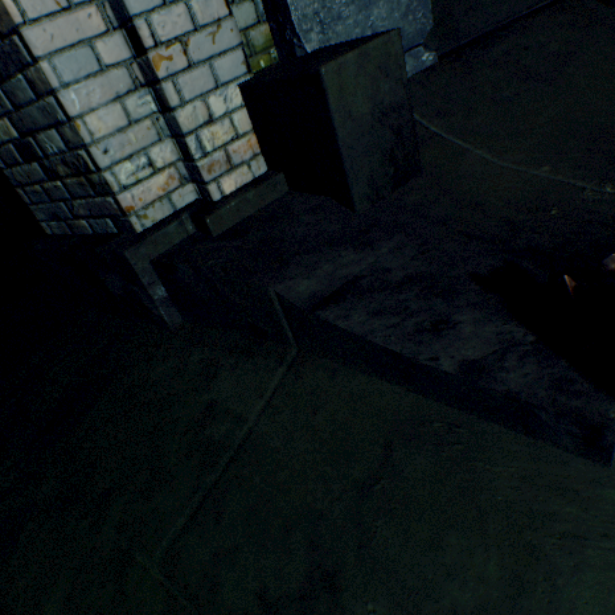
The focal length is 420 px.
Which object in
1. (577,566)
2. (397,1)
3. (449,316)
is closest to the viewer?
(577,566)

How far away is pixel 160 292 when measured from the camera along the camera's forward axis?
5.42ft

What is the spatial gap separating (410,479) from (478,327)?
0.39 m

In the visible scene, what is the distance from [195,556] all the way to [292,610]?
29 centimetres

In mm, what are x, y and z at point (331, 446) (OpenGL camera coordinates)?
(58, -363, -1113)

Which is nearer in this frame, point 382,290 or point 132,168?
point 382,290

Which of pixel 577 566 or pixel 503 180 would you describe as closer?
pixel 577 566

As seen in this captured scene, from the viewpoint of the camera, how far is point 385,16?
1.74 meters

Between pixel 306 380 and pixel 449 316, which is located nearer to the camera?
pixel 449 316

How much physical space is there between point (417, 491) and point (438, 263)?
63 centimetres

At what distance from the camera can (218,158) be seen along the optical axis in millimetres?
1608

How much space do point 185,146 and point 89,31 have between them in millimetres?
461

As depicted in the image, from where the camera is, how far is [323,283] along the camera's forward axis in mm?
1279

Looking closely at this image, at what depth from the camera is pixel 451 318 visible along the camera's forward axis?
1.11 meters

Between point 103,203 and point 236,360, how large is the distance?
848 mm

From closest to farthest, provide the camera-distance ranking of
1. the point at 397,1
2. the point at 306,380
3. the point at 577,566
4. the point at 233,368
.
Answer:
1. the point at 577,566
2. the point at 306,380
3. the point at 233,368
4. the point at 397,1

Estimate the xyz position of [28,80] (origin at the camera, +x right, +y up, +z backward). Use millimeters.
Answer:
(-963, 783, -1380)

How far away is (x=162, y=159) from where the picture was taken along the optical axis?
63.9 inches

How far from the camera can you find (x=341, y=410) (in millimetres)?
1174

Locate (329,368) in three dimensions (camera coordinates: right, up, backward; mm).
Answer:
(64, -185, -1291)

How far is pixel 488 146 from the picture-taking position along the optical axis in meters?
1.66

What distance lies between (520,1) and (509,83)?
2.05 ft

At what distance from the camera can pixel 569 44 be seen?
199 centimetres
